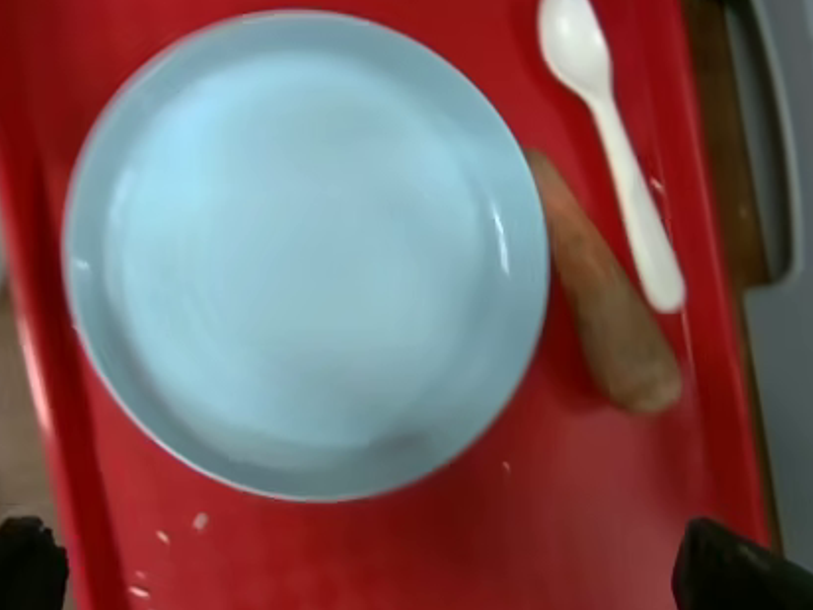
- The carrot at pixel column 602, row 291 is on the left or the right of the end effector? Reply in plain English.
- The carrot at pixel column 602, row 291 lies to the gripper's right.
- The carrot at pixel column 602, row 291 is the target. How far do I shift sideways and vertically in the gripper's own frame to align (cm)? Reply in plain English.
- In gripper coordinates, pointing the fingers straight at the carrot at pixel column 602, row 291 calls for a shift of 9.9 centimetres right and 3.6 centimetres down.
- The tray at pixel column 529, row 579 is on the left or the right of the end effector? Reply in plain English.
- The tray at pixel column 529, row 579 lies to the gripper's right.
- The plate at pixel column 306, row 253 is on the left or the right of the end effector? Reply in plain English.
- The plate at pixel column 306, row 253 lies to the gripper's left.
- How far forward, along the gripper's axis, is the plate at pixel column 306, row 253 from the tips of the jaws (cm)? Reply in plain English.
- The approach-axis offset between the TCP and the plate at pixel column 306, row 253 is 17.5 centimetres.
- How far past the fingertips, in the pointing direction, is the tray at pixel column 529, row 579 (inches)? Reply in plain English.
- Projected onto the approach axis, the distance from the fingertips to the tray at pixel column 529, row 579 comes to 5.4 inches.
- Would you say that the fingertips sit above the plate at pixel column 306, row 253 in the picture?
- No.
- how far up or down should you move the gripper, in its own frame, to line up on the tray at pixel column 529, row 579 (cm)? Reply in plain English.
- The up/down offset of the tray at pixel column 529, row 579 from the tool axis, in the gripper's frame, is 15.7 centimetres down.
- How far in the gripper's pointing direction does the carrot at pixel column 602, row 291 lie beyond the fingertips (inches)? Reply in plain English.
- In the pointing direction, the distance still to close between the jaws and the carrot at pixel column 602, row 291 is 7.1 inches.
